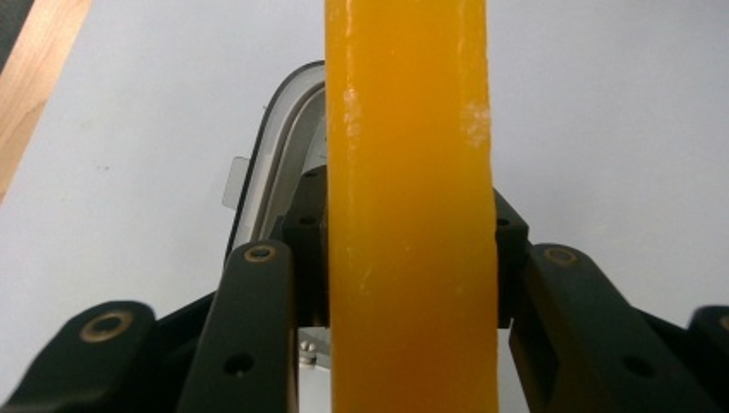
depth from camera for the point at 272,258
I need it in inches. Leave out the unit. 3.0
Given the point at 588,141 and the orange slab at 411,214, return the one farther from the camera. point at 588,141
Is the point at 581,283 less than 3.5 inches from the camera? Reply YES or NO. YES
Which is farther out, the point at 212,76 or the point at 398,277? point at 212,76
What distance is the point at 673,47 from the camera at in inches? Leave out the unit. 7.7
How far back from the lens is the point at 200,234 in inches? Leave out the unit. 8.3
